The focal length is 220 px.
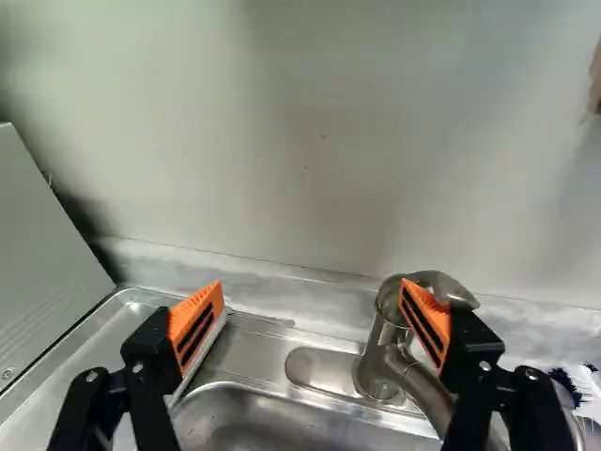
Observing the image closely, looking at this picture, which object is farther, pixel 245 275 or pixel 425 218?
pixel 245 275

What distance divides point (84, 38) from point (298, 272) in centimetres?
39.6

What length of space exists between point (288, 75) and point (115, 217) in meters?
0.400

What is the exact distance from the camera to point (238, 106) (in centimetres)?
25.4

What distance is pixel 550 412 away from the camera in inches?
3.24

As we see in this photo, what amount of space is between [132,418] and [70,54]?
16.07 inches

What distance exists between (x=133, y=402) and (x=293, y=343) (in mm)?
293

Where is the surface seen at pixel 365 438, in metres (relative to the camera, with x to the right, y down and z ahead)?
(0.072, 0.253, 0.278)

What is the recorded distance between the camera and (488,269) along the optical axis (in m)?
0.297

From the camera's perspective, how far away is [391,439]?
27.2cm

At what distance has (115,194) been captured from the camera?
1.232 ft

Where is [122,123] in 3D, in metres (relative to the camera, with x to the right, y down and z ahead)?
(-0.251, -0.153, 0.298)

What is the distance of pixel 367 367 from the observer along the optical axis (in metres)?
0.275

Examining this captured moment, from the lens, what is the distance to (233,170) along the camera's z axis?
301 millimetres

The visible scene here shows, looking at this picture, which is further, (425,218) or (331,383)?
(331,383)

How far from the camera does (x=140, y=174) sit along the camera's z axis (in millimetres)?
339

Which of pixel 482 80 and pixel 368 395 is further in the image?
pixel 368 395
